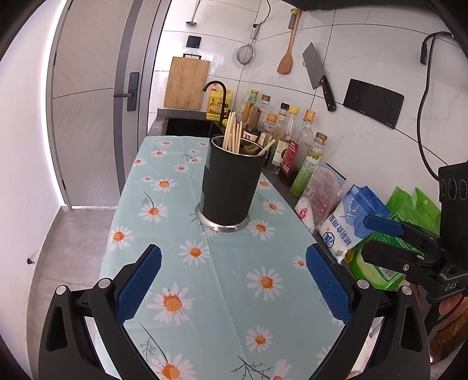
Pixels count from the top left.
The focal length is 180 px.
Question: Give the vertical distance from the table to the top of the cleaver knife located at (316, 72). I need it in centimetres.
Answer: 48.3 cm

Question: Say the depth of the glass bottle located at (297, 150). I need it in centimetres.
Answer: 52.2 cm

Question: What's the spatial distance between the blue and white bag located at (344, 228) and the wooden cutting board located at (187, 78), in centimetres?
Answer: 119.2 cm

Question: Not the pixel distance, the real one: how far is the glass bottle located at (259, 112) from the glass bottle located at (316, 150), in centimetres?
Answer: 29.4 cm

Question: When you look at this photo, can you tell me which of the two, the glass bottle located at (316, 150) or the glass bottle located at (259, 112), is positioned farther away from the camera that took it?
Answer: the glass bottle located at (259, 112)

